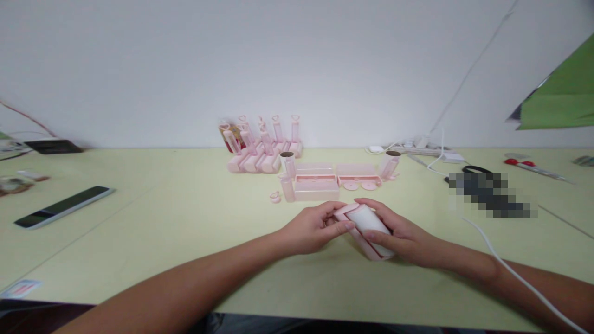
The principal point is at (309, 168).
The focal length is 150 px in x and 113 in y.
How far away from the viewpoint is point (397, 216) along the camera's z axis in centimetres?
23.2

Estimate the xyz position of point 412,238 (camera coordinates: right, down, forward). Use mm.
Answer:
(142, 128, 209)

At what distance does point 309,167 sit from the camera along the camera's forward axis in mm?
475

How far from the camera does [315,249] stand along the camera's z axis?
22.5cm

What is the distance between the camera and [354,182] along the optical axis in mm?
437

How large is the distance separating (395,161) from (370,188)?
0.115 metres

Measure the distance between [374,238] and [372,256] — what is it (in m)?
0.063

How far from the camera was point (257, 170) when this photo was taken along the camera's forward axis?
49.5 cm

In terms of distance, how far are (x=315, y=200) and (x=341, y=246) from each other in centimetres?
14.3

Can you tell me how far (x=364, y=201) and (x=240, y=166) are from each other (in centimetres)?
40.1

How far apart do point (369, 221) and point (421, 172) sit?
376 millimetres

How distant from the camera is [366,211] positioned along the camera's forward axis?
9.65 inches

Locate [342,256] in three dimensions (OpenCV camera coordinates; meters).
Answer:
(0.059, 0.208, 0.271)

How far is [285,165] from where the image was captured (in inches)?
16.44

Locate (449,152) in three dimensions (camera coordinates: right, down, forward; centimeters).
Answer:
(52.5, -8.2, 56.7)

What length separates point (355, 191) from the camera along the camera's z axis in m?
0.410

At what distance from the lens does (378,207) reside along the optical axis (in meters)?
0.242

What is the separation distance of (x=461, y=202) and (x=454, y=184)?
6.0cm

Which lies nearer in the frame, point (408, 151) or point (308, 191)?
point (308, 191)
